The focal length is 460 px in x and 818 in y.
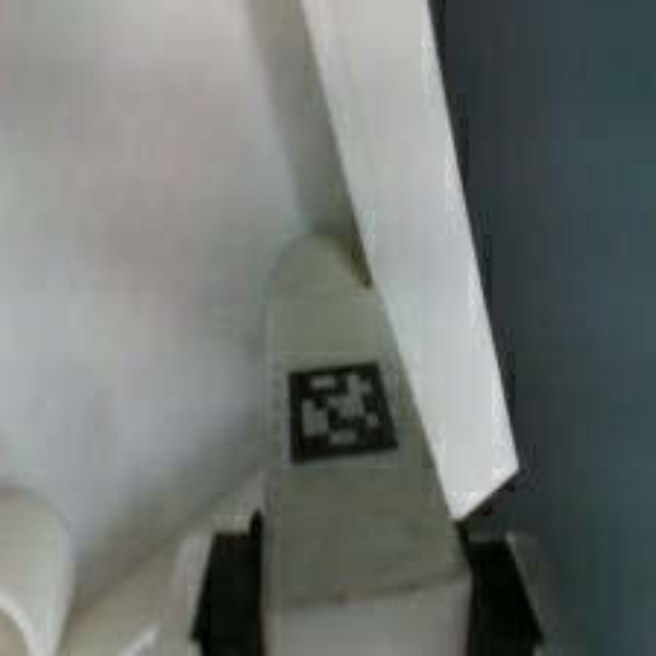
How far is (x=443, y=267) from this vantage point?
0.421 ft

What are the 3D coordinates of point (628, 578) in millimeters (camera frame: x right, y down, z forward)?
(126, 62, 198)

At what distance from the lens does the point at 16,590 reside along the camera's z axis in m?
0.147

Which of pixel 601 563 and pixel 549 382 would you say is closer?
pixel 549 382

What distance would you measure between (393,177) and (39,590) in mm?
138

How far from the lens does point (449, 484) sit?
5.68 inches

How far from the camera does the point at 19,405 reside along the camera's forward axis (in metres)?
0.155

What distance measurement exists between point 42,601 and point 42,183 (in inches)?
3.06

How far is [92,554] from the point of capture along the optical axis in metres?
0.170

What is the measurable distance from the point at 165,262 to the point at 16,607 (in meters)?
0.077

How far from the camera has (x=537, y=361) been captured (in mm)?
171

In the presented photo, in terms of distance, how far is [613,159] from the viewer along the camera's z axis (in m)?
0.156

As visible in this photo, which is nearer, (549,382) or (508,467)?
(508,467)

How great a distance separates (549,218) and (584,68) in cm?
2.8

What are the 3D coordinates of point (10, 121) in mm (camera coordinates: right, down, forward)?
(-95, -33, 136)

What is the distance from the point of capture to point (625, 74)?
150 millimetres

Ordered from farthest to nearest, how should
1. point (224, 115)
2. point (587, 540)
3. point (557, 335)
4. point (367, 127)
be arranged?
point (587, 540) > point (557, 335) > point (224, 115) > point (367, 127)

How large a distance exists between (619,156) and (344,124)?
102 mm

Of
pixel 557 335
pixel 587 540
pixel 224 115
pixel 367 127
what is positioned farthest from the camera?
pixel 587 540

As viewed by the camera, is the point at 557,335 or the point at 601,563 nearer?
the point at 557,335

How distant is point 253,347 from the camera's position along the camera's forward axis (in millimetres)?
158

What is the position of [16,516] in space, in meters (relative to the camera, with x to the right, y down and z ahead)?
(-0.107, 0.037, 0.157)

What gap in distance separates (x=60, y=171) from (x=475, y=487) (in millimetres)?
139
